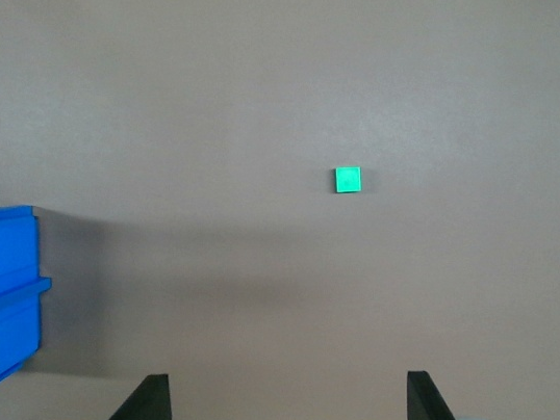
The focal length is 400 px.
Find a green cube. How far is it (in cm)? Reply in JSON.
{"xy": [347, 179], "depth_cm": 59.2}
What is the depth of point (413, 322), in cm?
65.6
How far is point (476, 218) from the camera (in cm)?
63.0
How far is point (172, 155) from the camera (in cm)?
62.2
